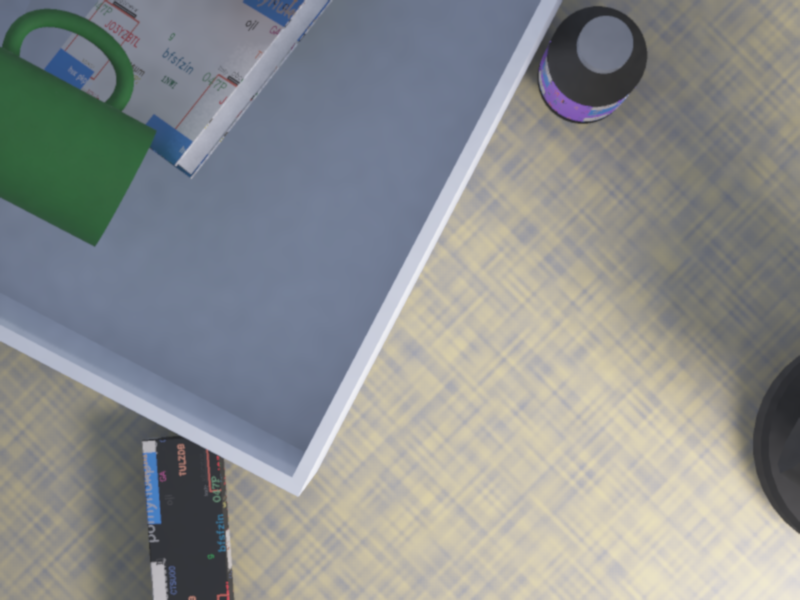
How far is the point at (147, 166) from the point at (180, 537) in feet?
0.8 ft
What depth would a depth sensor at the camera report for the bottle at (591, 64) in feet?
3.5 ft
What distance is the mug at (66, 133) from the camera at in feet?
3.3 ft
